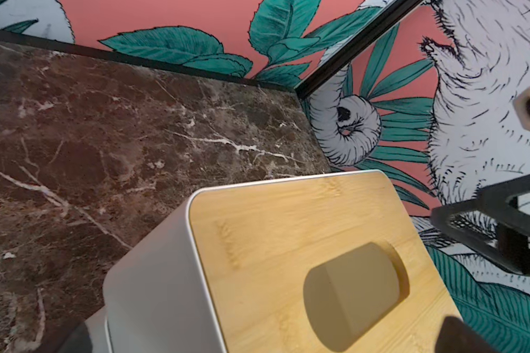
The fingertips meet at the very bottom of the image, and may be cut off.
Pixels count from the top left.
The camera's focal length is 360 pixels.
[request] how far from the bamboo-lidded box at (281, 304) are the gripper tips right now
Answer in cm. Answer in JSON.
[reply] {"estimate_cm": 5.9}
